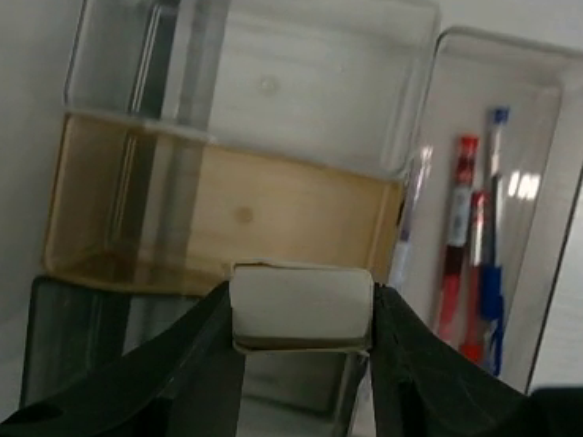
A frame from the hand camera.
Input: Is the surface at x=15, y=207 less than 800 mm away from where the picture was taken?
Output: yes
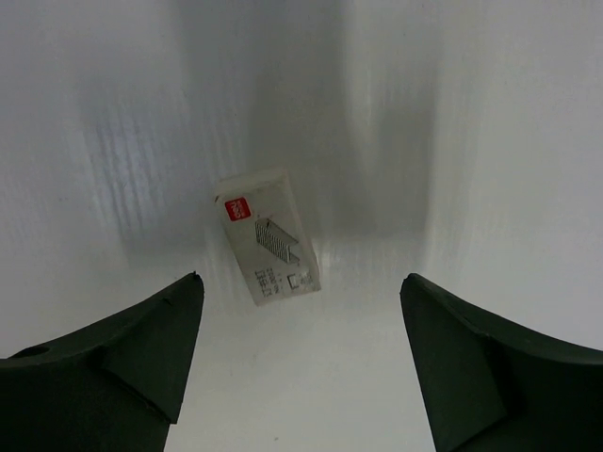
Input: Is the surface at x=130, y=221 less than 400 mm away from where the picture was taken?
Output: yes
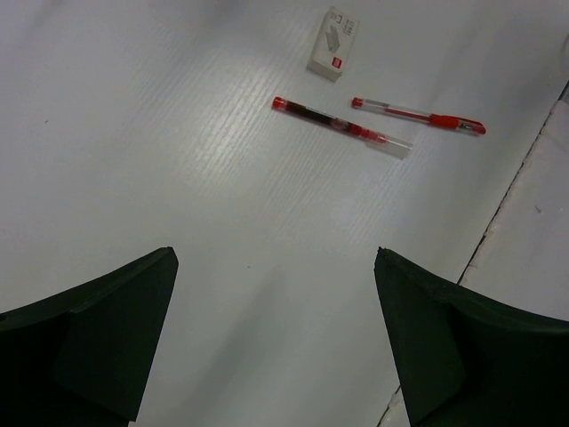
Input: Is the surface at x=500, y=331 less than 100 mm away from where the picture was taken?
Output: yes
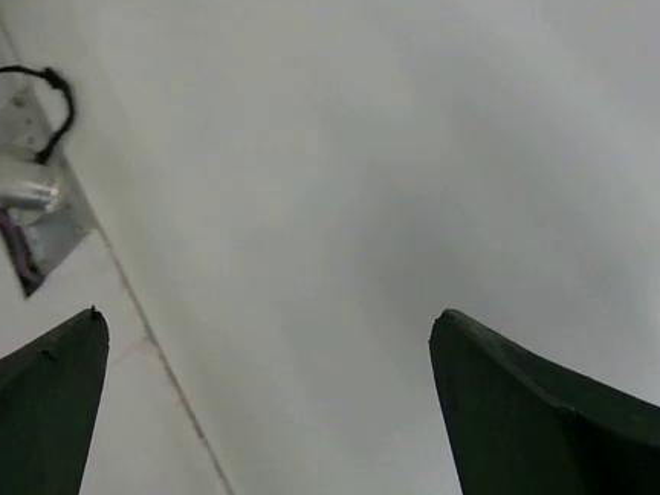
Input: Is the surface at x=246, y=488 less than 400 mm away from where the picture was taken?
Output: no
